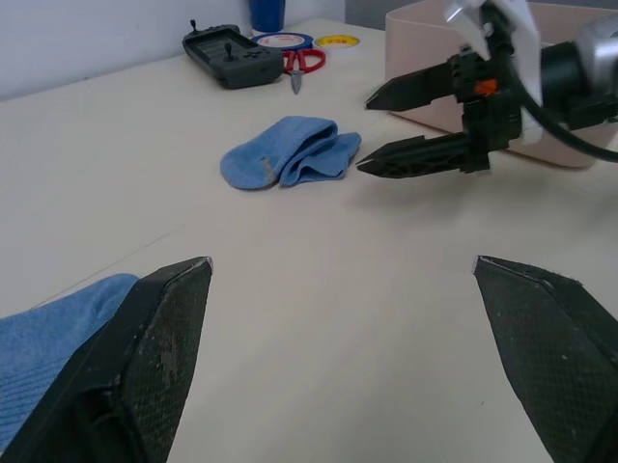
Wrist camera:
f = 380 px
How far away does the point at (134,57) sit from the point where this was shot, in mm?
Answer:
Roughly 592 mm.
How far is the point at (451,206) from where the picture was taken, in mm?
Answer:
Looks like 301 mm.
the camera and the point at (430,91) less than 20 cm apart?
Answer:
Nope.
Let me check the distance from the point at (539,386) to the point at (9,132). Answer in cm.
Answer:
They're about 55.1 cm apart.
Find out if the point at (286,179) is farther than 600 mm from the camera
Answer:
Nope.
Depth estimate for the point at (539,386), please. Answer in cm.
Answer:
Close to 7.4 cm.
